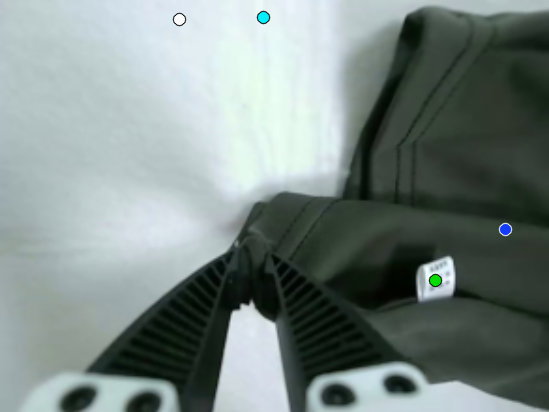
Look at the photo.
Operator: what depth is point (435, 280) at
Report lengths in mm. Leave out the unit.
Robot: 144
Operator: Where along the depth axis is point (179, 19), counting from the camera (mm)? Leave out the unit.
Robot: 125
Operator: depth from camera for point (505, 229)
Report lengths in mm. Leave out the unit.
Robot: 141
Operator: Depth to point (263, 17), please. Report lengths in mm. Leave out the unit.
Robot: 125
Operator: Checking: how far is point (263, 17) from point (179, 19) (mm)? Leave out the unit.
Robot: 27
